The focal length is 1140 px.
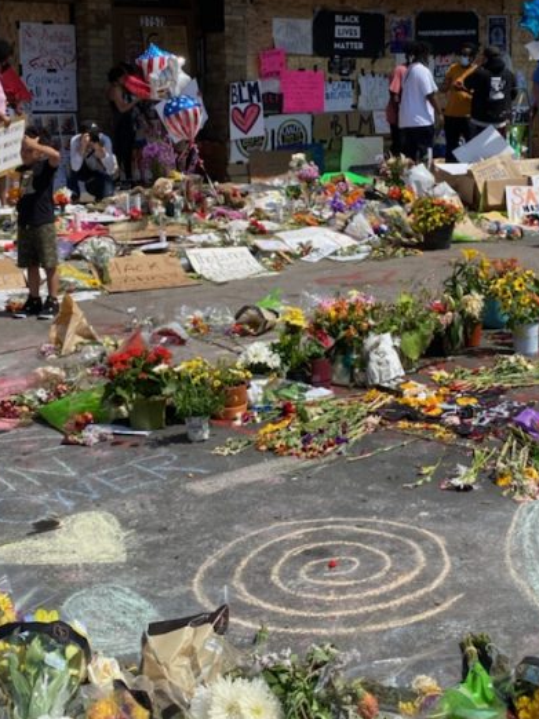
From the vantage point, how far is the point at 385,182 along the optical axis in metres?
13.3

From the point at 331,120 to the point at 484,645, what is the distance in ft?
43.7

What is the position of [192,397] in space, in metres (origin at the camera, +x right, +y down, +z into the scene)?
(-0.39, 0.19, 5.92)

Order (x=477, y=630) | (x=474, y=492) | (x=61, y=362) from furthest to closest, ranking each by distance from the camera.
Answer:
(x=61, y=362), (x=474, y=492), (x=477, y=630)

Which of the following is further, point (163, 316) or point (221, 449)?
point (163, 316)

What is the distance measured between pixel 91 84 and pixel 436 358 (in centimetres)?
852

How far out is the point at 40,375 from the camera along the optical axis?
6.46 metres

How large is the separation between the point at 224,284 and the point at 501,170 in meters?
4.45

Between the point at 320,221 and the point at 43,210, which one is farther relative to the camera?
the point at 320,221

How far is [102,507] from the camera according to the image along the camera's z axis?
507cm

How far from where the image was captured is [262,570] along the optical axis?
14.4 ft

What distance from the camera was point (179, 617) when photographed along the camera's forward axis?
4.00 m

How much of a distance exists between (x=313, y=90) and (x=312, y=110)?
0.30 m

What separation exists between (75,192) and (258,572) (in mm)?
9922

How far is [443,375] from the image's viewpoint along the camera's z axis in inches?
262

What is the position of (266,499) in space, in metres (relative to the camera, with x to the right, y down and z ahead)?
(-0.01, 0.61, 5.10)

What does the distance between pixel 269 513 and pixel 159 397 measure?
4.25ft

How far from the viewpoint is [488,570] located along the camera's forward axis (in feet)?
14.1

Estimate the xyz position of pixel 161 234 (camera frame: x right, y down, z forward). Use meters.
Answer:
(-1.10, -1.28, 11.69)

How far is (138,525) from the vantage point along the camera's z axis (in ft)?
16.0

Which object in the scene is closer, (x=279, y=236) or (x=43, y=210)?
(x=43, y=210)

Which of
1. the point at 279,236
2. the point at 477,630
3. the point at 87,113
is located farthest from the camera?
the point at 87,113

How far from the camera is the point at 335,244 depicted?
36.8ft
